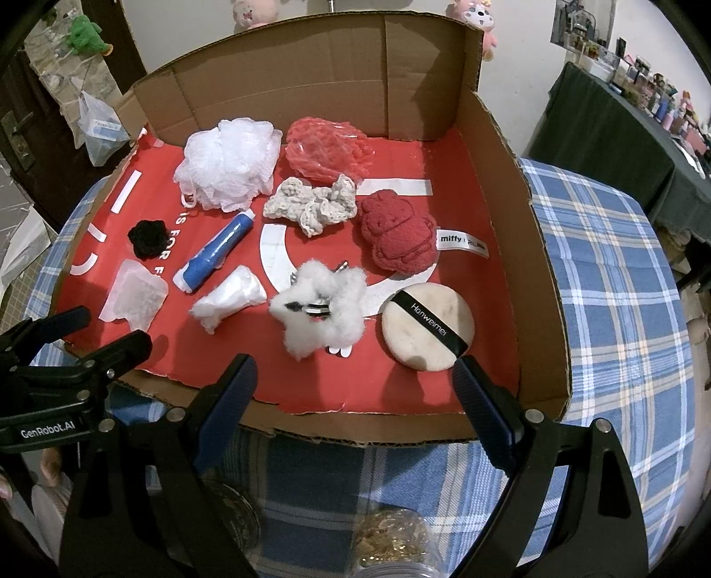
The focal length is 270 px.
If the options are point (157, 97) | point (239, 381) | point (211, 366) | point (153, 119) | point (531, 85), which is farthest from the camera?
point (531, 85)

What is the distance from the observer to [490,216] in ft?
0.527

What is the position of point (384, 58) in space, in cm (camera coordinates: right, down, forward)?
(2.7, -19.5, 17.8)

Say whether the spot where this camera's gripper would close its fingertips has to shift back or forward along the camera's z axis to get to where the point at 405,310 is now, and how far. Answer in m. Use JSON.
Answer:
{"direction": "forward", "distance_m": 0.029}

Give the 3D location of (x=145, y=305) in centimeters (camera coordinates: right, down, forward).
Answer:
(-16.6, 1.7, 17.4)

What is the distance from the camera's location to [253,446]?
0.137 m

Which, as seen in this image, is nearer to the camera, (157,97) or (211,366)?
(211,366)

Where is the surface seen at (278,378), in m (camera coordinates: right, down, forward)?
(-0.045, 0.056, 0.153)

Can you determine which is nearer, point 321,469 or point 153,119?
point 321,469

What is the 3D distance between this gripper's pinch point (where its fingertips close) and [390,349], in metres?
0.030

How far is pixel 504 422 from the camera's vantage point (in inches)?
2.54

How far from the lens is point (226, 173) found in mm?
186

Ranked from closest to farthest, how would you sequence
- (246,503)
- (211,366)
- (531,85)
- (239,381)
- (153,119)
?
1. (239,381)
2. (246,503)
3. (211,366)
4. (153,119)
5. (531,85)

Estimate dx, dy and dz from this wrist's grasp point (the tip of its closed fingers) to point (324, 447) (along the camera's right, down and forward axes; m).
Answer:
(-0.017, 0.056, 0.005)

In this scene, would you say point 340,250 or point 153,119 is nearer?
point 340,250

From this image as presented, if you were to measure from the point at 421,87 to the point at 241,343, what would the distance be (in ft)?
0.841

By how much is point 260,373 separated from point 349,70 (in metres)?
0.253

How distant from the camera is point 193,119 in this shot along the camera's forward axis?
0.753ft

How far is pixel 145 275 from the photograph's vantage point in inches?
7.22

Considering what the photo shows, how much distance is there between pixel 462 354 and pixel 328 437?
0.086 metres

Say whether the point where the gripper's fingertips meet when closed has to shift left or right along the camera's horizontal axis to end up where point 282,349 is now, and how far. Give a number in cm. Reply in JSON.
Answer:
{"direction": "left", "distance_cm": 4.5}

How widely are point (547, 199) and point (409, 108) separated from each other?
16.1cm

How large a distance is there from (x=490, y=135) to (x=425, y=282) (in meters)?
0.112

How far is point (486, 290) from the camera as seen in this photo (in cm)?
15.0

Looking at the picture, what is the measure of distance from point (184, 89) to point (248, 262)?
0.214 m

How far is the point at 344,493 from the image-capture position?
0.121 meters

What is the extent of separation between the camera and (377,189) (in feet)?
0.737
